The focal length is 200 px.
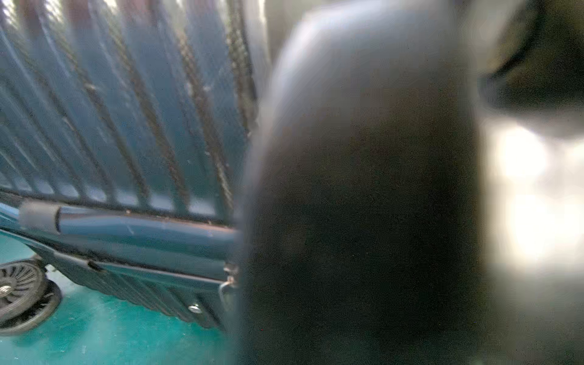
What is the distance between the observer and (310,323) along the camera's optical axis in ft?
0.143

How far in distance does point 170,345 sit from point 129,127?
0.172 metres

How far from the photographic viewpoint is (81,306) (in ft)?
0.620

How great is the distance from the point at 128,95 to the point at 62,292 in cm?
26.1

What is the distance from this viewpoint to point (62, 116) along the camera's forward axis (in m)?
0.063

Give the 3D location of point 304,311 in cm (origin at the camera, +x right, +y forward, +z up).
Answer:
(0.3, 4.3, -2.5)

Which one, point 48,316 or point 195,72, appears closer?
point 195,72

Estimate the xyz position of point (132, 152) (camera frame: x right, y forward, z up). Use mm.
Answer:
(-50, 64, 9)

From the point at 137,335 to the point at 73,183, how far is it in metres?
0.145

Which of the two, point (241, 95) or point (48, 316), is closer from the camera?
point (241, 95)

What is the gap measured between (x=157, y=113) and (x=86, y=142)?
0.116 feet

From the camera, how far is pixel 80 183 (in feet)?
0.277

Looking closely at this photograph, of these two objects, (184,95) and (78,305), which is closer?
(184,95)

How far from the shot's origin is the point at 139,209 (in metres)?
0.079

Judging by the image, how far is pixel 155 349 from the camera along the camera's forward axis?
0.517 feet

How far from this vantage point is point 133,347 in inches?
6.30

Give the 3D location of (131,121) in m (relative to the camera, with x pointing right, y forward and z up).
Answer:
(-0.045, 0.058, 0.017)

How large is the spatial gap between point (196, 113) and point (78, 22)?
35 mm

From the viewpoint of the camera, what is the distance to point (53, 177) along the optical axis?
8.2 centimetres

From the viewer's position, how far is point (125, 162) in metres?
0.069
